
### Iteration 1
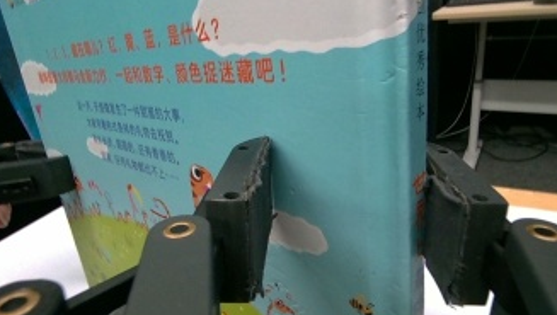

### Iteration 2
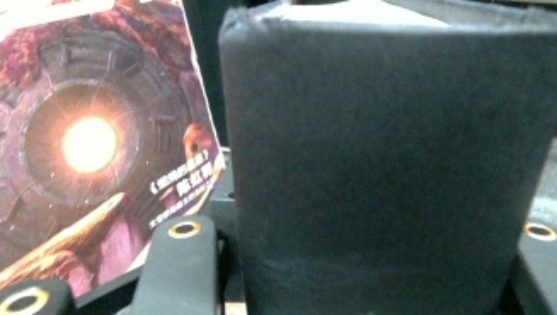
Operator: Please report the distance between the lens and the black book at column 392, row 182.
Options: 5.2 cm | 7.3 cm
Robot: 5.2 cm
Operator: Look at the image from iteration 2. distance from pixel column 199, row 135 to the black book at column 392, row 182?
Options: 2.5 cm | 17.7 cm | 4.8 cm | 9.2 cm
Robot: 17.7 cm
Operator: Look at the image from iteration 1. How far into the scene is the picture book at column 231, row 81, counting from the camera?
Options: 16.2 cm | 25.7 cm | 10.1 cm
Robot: 10.1 cm
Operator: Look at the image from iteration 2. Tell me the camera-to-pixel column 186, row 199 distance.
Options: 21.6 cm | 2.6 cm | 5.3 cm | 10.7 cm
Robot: 21.6 cm
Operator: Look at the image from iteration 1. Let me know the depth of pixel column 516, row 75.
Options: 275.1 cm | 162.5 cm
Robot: 162.5 cm
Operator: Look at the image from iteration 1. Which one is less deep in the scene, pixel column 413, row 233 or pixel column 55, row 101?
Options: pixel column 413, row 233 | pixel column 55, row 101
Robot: pixel column 413, row 233
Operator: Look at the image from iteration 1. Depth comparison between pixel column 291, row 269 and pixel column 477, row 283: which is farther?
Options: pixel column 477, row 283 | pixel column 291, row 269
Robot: pixel column 291, row 269
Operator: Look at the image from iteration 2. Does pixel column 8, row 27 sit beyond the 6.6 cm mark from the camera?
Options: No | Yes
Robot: Yes
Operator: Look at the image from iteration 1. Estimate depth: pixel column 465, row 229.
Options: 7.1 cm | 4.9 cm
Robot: 7.1 cm
